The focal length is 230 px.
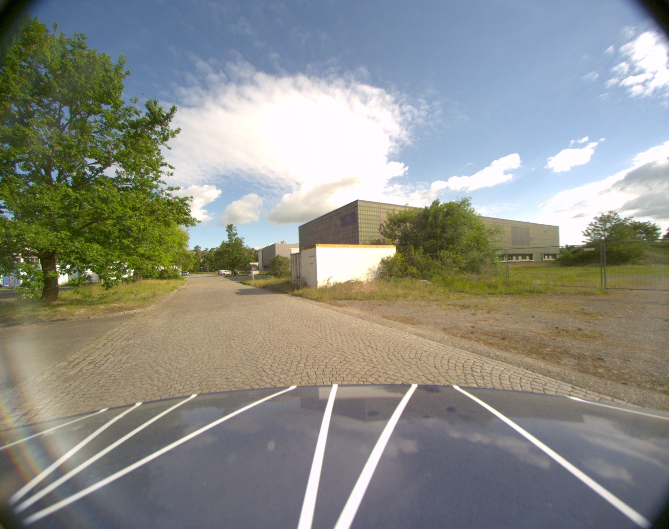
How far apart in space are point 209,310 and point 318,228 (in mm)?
34691

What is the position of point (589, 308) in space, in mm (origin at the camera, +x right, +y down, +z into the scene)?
(7985, 1295, 7385)

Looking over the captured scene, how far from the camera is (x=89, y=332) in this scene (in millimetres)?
6967

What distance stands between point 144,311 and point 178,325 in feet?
13.6

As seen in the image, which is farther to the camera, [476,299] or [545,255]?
[545,255]

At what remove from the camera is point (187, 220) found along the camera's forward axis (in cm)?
1104

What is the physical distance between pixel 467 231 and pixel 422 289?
23.6 ft

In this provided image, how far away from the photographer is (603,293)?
919 centimetres

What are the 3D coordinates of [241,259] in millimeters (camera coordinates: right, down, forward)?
(-24561, -2060, 61466)

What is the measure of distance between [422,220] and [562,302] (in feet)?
41.0

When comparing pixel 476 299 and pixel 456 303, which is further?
pixel 476 299

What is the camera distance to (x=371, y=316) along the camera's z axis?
7390 millimetres

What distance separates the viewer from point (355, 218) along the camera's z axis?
108ft

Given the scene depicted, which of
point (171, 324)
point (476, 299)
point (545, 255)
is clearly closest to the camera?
point (171, 324)

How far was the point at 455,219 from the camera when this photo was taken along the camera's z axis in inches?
738

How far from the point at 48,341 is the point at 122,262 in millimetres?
3717

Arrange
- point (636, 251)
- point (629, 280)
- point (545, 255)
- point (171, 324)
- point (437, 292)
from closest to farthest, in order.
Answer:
point (171, 324) → point (437, 292) → point (629, 280) → point (636, 251) → point (545, 255)

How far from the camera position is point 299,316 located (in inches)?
310

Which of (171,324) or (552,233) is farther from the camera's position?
(552,233)

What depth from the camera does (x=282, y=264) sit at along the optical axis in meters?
29.4

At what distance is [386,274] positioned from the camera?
1544 cm

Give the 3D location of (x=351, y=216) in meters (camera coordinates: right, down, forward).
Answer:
(2.31, -7.31, 33.88)

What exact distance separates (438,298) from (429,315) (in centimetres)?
348
